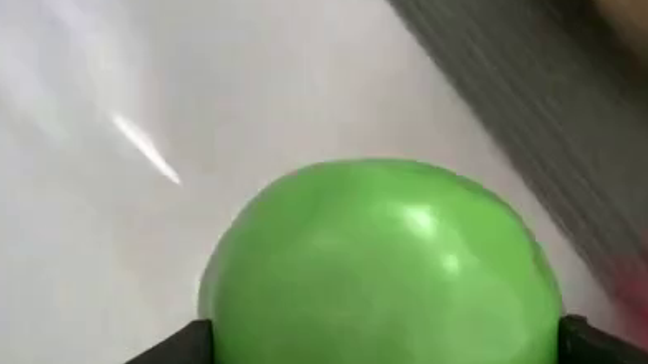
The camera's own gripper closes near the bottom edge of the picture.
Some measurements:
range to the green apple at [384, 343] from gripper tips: 0.022 m
